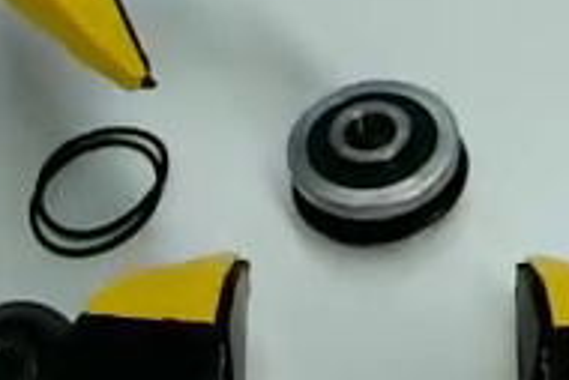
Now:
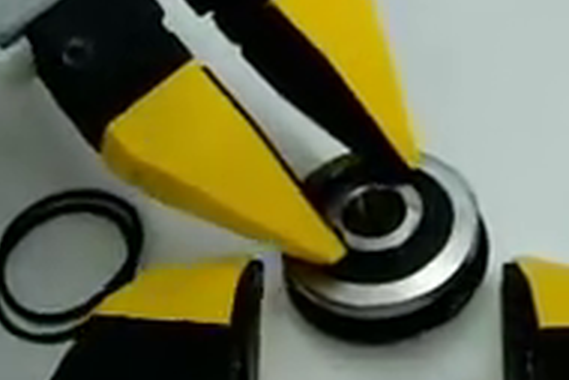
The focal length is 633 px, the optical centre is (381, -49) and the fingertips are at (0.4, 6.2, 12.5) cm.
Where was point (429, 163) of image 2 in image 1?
[419, 94]
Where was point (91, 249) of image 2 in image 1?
[122, 177]
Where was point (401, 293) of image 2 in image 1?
[390, 197]
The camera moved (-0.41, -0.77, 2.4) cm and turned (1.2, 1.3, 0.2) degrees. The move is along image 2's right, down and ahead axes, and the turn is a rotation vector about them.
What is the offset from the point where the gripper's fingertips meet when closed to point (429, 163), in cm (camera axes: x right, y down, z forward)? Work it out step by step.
In image 1: (419, 94)
Lens distortion: too large to triangulate
Depth ≈ 13.1 cm
Right of the camera ≈ 1.0 cm
Down from the camera ≈ 4.6 cm
Offset = (right, down, depth) − fingertips = (1.0, 4.6, 13.1) − (0.4, 6.2, 12.5) = (0.6, -1.6, 0.6) cm
Is that point where the fingertips would close? maybe
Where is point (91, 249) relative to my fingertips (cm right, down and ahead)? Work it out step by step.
In image 1: (122, 177)
Lens distortion: too large to triangulate
Depth ≈ 13.6 cm
Right of the camera ≈ -7.4 cm
Down from the camera ≈ 7.6 cm
Offset = (right, down, depth) − fingertips = (-7.4, 7.6, 13.6) − (0.4, 6.2, 12.5) = (-7.8, 1.4, 1.1) cm
Is that point where the fingertips would close? no
